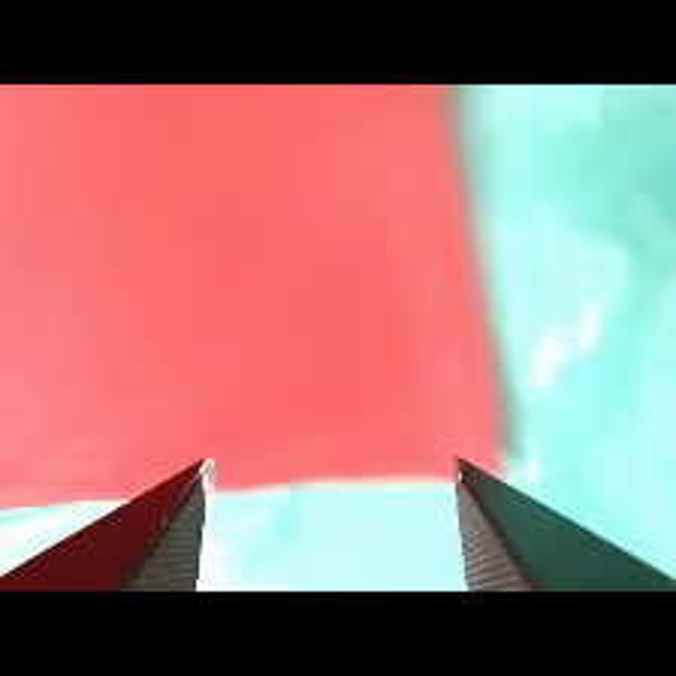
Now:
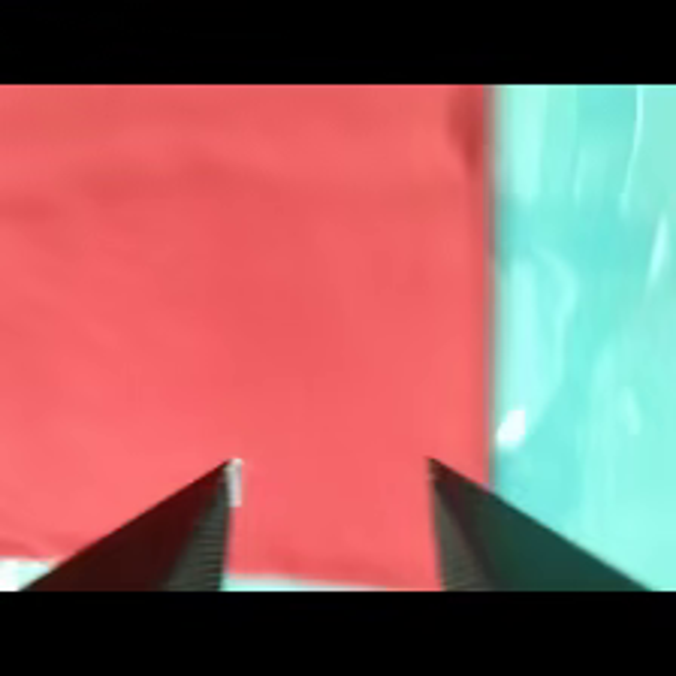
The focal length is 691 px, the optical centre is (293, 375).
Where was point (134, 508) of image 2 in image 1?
[90, 442]
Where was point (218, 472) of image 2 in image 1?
on the gripper
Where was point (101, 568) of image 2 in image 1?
on the gripper
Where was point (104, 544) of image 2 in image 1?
on the gripper
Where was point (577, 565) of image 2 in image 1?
on the gripper
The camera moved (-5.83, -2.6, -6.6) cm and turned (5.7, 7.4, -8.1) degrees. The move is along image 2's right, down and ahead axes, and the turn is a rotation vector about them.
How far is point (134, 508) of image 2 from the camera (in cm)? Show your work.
Match in image 1: (90, 442)
Lens distortion: small
Corrected for the turn = (90, 442) rotated by (-5.7, -7.4, 8.1) degrees = (-28, 479)
Shift in x = -28 − 134 = -162 px
Pixels from centre = -28 − 293 = -321 px
Depth = (focal length × move right − pixels from centre × move ahead) / shift = (691 × (-5.83) − (-321) × (-6.6)) / (-162) = (-4028.53 − 2118.6) / (-162) = -6147.13 / (-162) = 37.9 cm
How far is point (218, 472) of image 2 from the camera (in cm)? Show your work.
Match in image 1: it moves with the camera, so can't triangulate
Depth ≈ 15.8 cm
